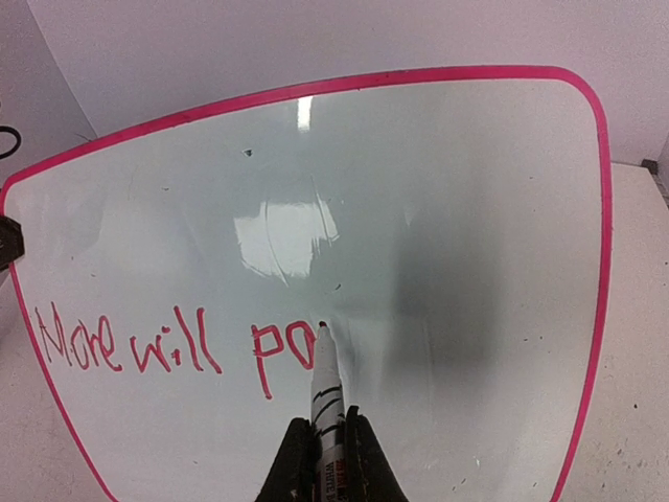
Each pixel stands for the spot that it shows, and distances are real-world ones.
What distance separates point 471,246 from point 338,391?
0.269 ft

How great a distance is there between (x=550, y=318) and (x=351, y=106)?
5.13 inches

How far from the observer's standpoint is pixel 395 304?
0.152 meters

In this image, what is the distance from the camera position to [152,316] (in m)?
0.170

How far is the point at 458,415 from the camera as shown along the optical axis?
0.161m

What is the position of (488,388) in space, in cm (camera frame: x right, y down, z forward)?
(7.9, 6.7, 15.6)

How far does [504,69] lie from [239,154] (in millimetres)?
117

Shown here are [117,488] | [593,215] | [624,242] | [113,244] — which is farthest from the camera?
[624,242]

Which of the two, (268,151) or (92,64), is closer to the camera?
(268,151)

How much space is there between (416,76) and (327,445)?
132 millimetres

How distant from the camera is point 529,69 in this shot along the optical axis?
4.80 inches

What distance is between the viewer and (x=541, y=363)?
0.150 meters

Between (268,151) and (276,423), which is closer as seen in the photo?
(268,151)

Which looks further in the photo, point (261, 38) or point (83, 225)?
point (261, 38)

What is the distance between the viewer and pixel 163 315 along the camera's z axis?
16.8 cm

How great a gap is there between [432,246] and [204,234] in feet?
0.327

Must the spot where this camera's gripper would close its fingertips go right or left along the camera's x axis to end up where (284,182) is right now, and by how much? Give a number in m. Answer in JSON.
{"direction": "left", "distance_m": 0.020}

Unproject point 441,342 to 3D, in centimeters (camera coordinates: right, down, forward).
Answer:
(5.2, 4.1, 15.4)

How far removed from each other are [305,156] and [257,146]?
21 mm

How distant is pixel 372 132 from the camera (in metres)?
0.137

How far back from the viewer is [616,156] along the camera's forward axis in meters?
0.442

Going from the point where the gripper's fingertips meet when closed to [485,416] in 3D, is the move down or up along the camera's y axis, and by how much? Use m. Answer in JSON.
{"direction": "down", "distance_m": 0.033}

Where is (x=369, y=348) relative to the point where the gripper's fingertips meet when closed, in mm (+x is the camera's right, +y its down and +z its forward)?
(17, -7, 65)

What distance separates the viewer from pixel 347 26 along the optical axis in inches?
17.02

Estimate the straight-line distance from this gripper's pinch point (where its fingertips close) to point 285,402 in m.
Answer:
0.083

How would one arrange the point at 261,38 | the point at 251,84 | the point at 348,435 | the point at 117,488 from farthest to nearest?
the point at 251,84 > the point at 261,38 > the point at 117,488 > the point at 348,435

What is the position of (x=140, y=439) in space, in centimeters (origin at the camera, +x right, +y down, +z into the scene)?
(-12.2, 12.3, 19.2)
